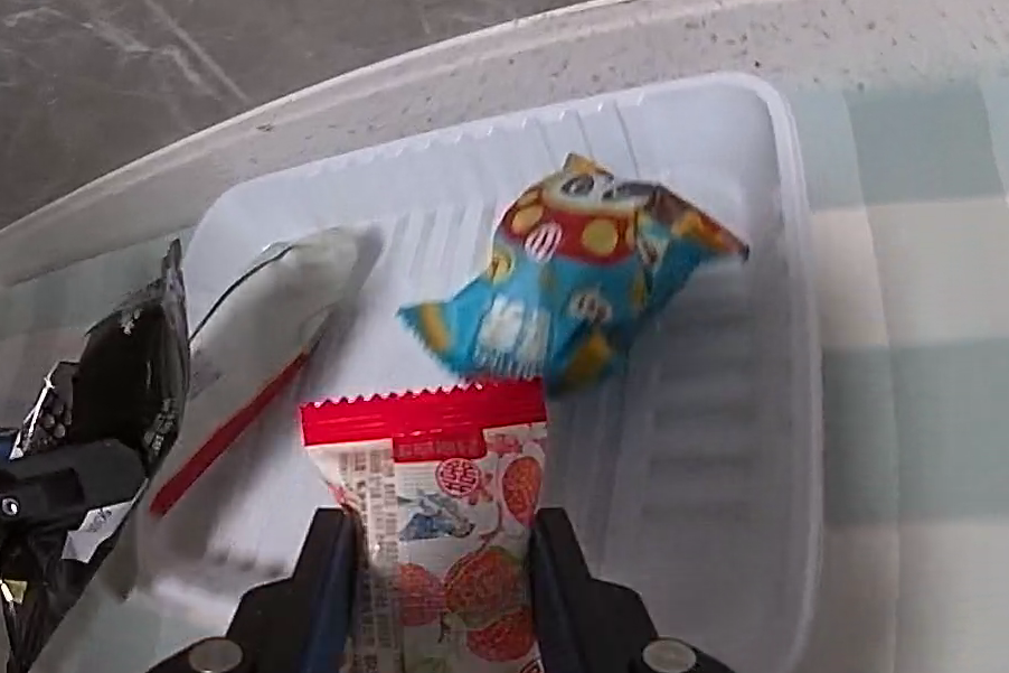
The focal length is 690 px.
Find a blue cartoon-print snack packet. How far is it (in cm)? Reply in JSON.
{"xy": [565, 284], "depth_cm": 18.8}
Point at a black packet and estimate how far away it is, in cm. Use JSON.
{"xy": [123, 363], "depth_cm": 17.3}
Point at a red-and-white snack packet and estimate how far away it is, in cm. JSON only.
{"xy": [448, 542], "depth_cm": 12.2}
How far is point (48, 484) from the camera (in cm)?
16.2
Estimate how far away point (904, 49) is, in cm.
18.6
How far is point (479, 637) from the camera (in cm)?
11.8
